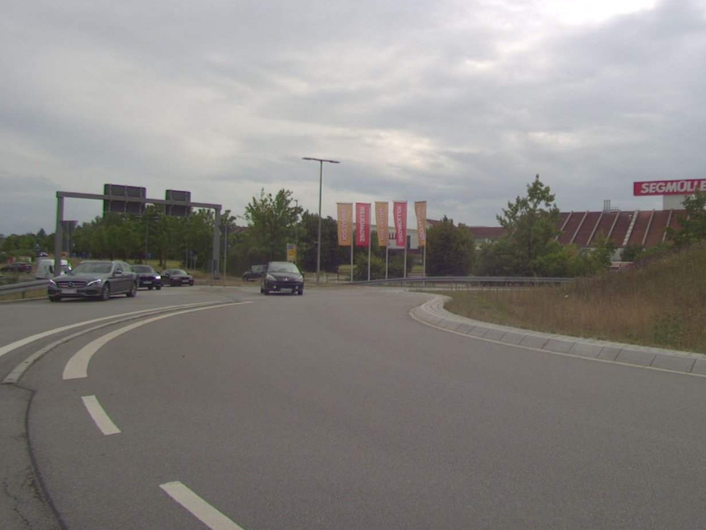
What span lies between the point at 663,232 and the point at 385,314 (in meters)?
45.4

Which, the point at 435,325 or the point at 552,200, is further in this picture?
the point at 552,200

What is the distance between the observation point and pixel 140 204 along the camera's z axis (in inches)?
1854

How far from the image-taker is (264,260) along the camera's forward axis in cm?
7007

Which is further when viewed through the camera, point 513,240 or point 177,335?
point 513,240

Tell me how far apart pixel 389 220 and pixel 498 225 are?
10737 mm

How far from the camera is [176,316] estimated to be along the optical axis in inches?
644

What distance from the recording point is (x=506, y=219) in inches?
1928

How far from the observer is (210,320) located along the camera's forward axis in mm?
15071

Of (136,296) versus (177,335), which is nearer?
(177,335)

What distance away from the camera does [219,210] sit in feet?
166

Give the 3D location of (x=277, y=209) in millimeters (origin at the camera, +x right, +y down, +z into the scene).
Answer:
(-8508, -6264, 67450)

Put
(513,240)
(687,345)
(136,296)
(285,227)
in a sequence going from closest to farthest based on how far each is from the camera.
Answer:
(687,345) → (136,296) → (513,240) → (285,227)

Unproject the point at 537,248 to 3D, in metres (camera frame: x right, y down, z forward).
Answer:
(15.60, -1.29, 46.97)

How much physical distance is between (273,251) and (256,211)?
17.8ft

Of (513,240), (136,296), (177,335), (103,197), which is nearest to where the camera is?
(177,335)

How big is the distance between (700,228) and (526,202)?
621 inches

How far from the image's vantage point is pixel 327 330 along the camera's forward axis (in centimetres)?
1216

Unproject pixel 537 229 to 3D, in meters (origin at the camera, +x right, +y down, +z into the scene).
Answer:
(15.61, -2.93, 46.90)

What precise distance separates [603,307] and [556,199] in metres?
33.7

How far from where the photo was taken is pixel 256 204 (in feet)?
218

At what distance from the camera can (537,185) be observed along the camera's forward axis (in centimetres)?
4790

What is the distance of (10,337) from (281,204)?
56663 millimetres
